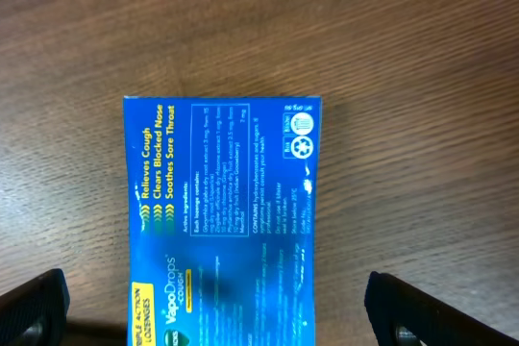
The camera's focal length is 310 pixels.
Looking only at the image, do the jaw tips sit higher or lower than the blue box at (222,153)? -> Lower
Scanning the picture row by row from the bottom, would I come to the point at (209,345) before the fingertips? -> Yes
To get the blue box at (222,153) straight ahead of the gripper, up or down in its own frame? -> Up
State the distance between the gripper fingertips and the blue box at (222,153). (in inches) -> Approx. 1.9 inches
